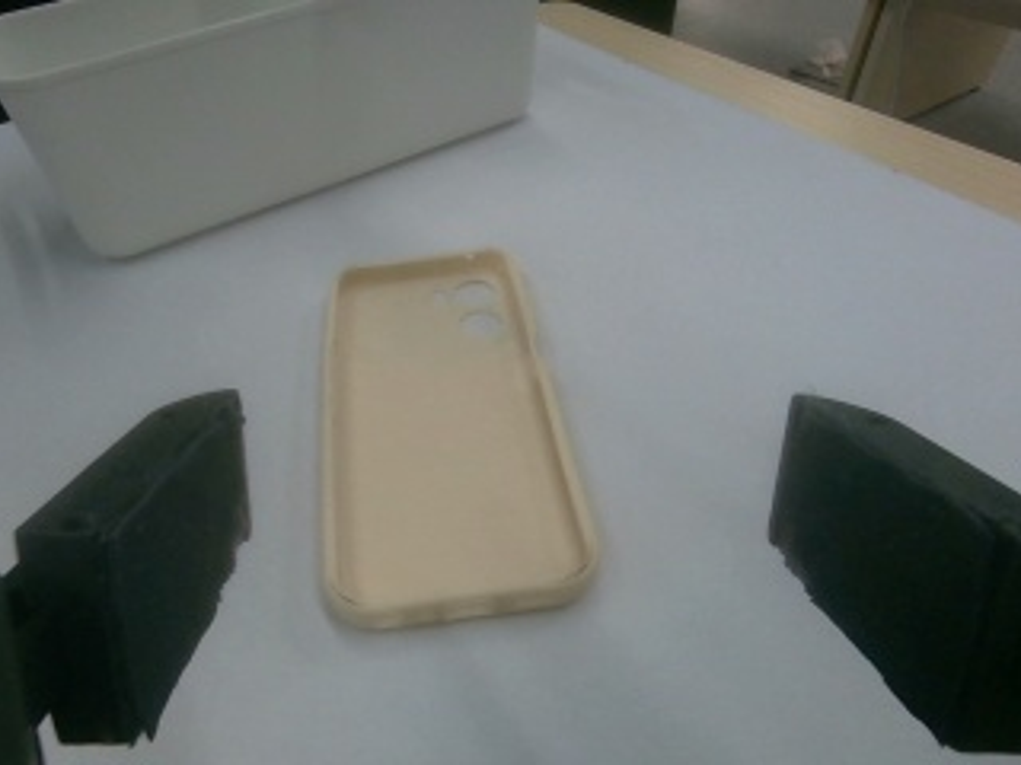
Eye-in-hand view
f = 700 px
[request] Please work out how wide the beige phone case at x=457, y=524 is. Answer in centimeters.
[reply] 8.3 cm, roughly.
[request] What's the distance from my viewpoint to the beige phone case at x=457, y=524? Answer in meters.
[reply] Its depth is about 0.222 m.
